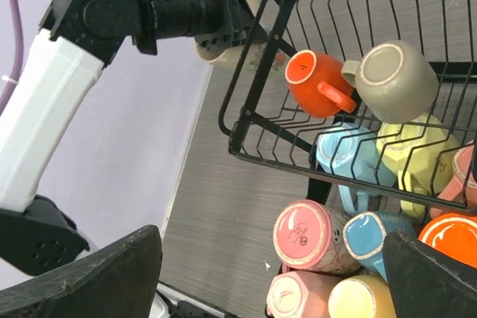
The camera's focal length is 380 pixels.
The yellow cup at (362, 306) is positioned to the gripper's right.
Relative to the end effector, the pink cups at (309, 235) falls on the right.
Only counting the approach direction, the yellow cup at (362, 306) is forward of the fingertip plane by 8.4 cm.
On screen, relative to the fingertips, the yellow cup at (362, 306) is lower.
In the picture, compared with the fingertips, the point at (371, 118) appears higher.
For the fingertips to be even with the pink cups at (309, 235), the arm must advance 17.2 cm.
